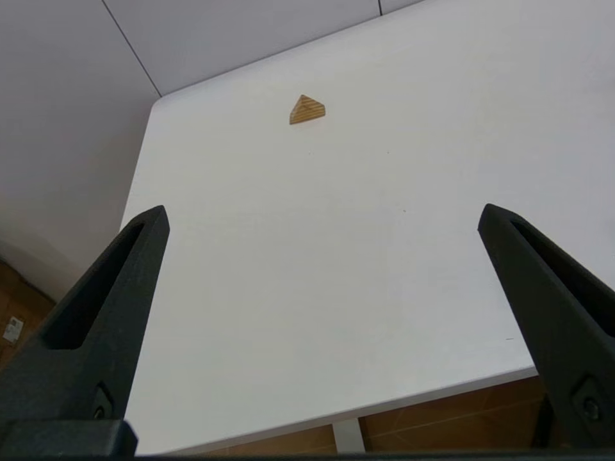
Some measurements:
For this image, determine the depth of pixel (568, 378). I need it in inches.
3.3
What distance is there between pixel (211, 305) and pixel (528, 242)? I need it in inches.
12.7
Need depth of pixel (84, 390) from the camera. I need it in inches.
2.7
